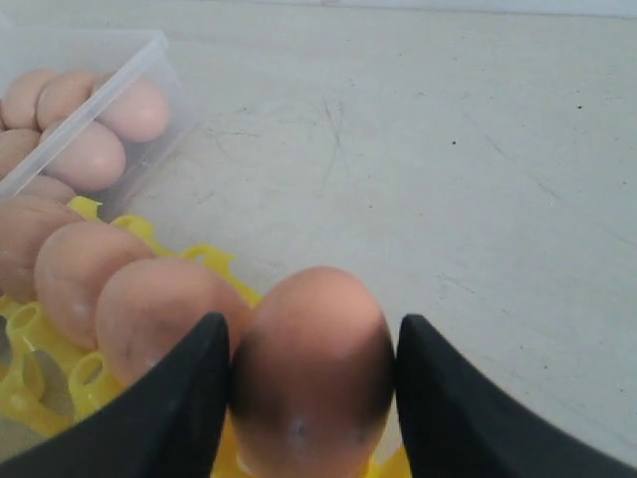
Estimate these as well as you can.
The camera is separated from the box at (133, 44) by 29.7 centimeters.
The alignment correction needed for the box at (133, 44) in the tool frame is 10.7 centimeters left and 6.6 centimeters up.
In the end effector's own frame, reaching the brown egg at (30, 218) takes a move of 11.1 centimeters left, 0.4 centimeters up and 8.2 centimeters forward.
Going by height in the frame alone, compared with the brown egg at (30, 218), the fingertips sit lower.
